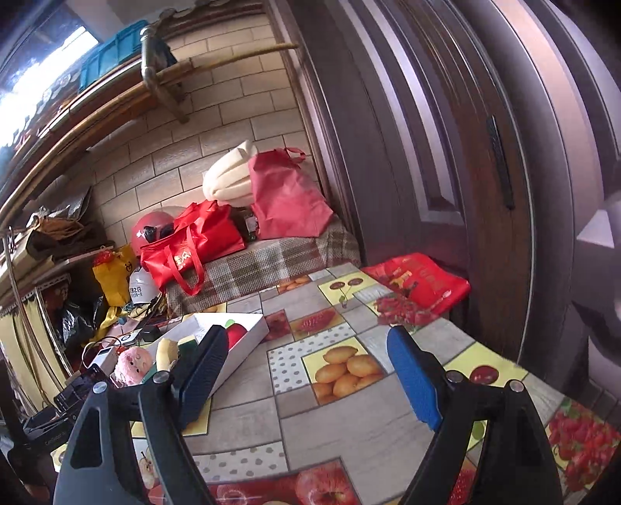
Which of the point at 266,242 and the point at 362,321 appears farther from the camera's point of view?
the point at 266,242

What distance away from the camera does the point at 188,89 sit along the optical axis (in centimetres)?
92.0

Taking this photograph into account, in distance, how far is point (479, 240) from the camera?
480mm

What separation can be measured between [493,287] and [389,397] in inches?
16.89

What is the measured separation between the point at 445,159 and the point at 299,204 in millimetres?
483

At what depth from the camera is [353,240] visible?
0.838 m

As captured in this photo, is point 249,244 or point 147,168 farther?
point 147,168

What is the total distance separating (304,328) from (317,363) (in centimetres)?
11.6

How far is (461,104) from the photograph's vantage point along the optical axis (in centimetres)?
36.5

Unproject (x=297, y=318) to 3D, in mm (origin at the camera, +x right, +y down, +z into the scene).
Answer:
(-24, 121, 517)

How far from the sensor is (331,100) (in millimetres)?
722

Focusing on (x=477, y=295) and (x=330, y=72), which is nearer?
(x=477, y=295)

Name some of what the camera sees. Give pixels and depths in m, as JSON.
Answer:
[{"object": "brown door", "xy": [466, 155], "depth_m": 0.431}, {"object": "plush", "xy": [134, 363], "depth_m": 0.310}, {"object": "box", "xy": [252, 338], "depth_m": 0.439}, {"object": "red bag", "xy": [419, 280], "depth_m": 0.692}]

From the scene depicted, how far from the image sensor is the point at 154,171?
38.88 inches

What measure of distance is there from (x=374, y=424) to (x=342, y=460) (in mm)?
58

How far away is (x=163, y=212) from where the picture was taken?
915mm

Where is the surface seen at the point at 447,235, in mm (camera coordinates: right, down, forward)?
(415, -81, 622)

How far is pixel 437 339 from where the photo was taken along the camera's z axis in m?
0.306
